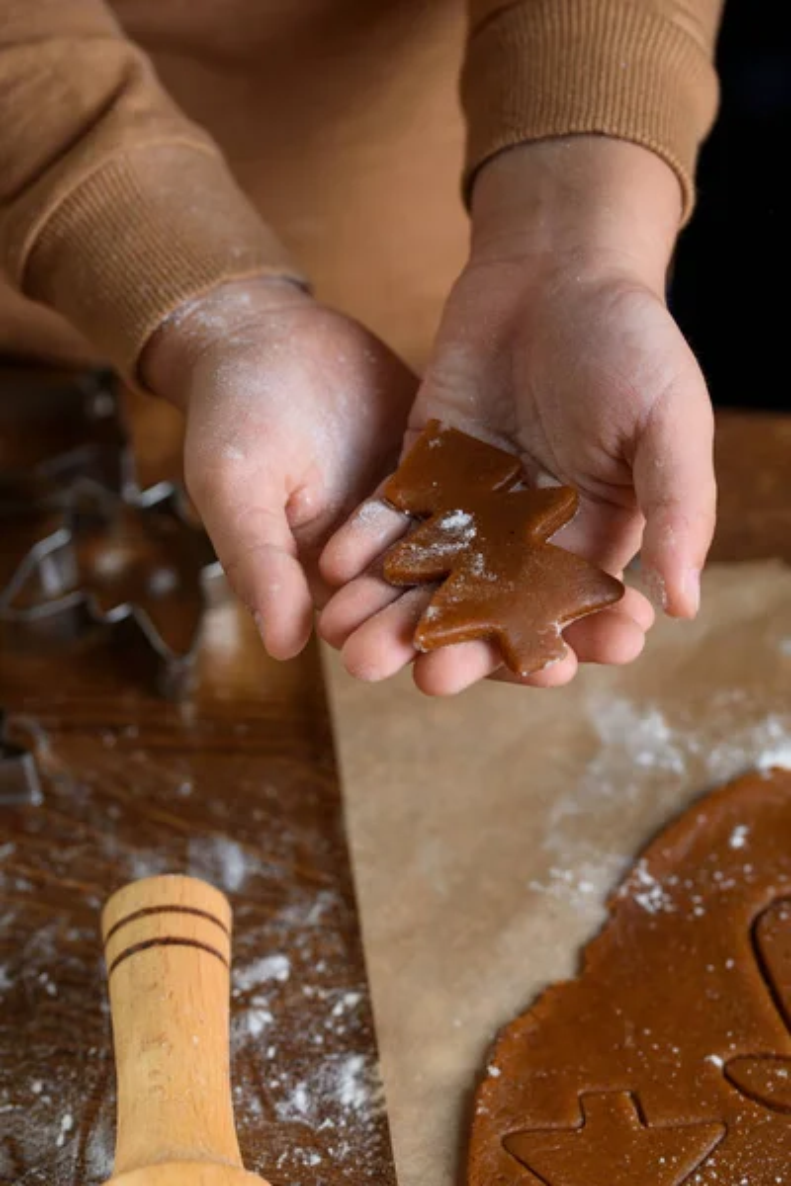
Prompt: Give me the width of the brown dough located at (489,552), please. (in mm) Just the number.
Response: 58

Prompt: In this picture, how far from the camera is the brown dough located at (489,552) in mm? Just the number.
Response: 593

